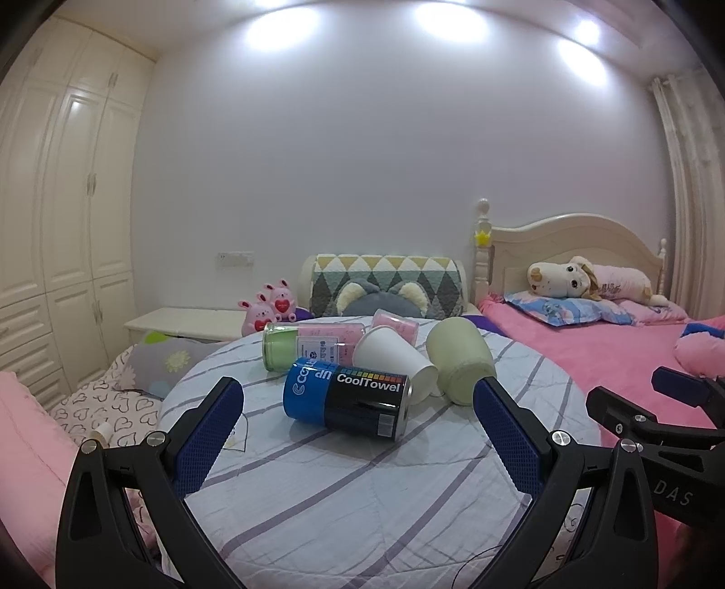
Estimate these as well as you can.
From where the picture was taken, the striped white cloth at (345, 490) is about 17.2 cm away.
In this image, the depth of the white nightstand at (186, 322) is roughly 129.6 cm.
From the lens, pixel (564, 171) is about 113.7 cm away.
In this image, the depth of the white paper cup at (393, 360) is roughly 29.8 cm.
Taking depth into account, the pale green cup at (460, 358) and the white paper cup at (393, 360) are 7.3 cm apart.
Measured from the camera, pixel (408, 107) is 115.7 cm away.
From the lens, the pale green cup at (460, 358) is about 28.0 cm away.
